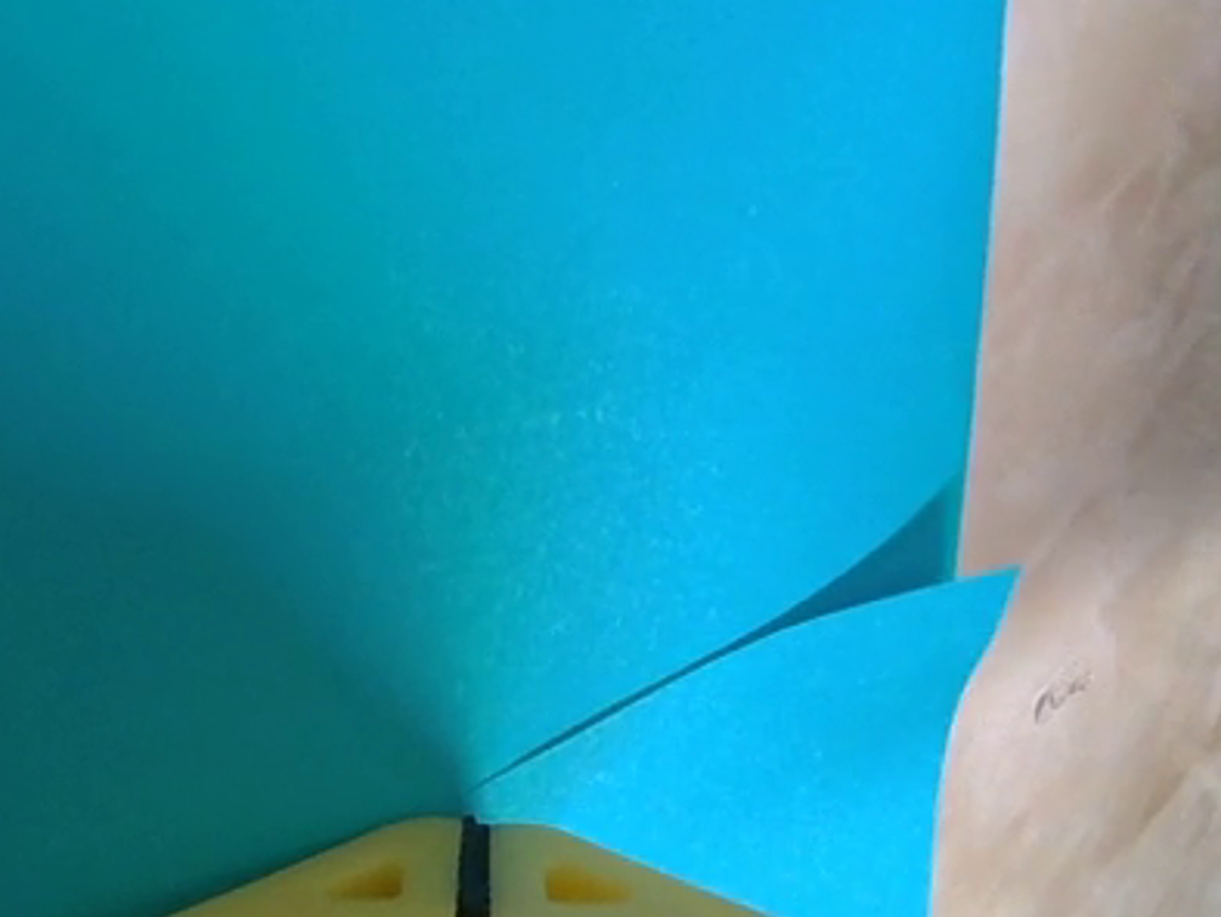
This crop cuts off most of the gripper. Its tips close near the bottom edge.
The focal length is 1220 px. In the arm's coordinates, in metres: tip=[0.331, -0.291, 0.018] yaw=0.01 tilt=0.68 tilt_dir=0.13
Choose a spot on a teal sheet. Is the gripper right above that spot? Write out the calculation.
Teal sheet: pixel (243, 240)
Going straight down, the gripper lands at: (458, 866)
Gap right in the picture ≈ -0.015 m
Gap up in the picture ≈ 0.051 m
Picture right, in the arm's axes = (cos(yaw), sin(yaw)) = (cos(0.01), sin(0.01)) = (1.000, 0.010)
Picture up, in the arm's axes = (-sin(yaw), cos(yaw)) = (-0.010, 1.000)
Move = gap right * picture right + gap up * picture up = -0.015 * (1.000, 0.010) + 0.051 * (-0.010, 1.000) = (-0.016, 0.051) m
Goal = tip + move = (0.331, -0.291) + (-0.016, 0.051) = (0.315, -0.240) m
Distance to move = sqrt((-0.016)^2 + 0.051^2) = 0.053 m
Lined up (within 0.02 m)? 0.053 >= 0.02, so no
